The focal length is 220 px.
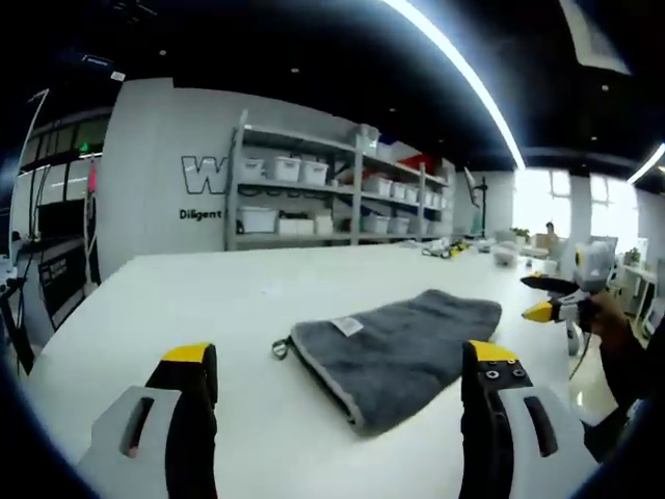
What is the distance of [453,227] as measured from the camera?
212.91 inches

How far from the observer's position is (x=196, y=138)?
6.427 feet

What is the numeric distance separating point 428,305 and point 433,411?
234mm

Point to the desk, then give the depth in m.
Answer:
[187, 301], 0.381 m

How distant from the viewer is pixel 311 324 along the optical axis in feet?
0.961

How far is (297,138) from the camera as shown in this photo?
7.204 feet

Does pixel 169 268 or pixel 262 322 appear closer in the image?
pixel 262 322

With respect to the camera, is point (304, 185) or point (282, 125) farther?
point (282, 125)

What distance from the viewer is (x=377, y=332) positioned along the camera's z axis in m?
0.291

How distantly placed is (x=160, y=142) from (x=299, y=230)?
204.0 cm

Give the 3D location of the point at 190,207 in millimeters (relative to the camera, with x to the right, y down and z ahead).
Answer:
(-1657, -465, 2084)

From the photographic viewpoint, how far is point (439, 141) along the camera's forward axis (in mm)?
3918

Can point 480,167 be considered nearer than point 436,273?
No

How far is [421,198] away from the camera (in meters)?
3.547

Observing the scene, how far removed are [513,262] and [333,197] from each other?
2.650 m

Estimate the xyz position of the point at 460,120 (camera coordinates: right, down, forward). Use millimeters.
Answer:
(2147, -2218, 2902)

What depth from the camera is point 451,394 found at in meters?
0.186

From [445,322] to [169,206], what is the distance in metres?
2.648
